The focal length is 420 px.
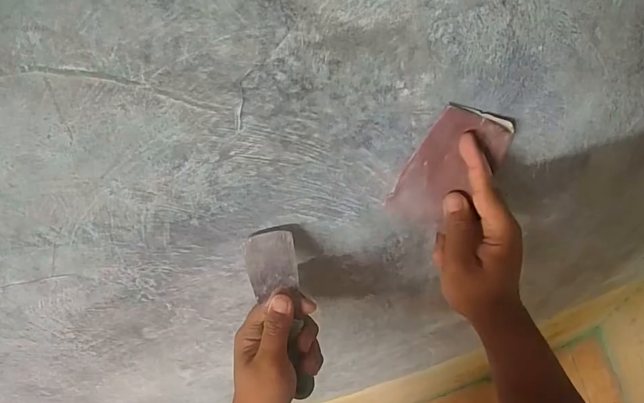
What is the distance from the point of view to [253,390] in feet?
1.02

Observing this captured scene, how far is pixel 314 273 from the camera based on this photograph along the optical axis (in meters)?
0.39

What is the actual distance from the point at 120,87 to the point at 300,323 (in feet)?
0.79

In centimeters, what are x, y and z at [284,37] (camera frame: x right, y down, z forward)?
(-1.8, -8.4, 19.8)

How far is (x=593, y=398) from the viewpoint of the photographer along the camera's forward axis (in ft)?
3.71

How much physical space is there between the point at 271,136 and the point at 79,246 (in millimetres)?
161

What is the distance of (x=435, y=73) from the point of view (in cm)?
24.2

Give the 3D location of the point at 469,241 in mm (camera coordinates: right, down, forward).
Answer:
(111, 27, 302)

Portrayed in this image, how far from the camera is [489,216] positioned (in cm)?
28.8

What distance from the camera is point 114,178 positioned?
23.3 cm

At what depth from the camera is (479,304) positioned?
0.991 feet

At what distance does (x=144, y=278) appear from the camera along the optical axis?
0.32 metres

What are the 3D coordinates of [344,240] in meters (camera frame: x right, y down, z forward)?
(0.019, 0.034, 0.364)

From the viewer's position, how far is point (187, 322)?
0.40 m

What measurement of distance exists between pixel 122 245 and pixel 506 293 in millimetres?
298
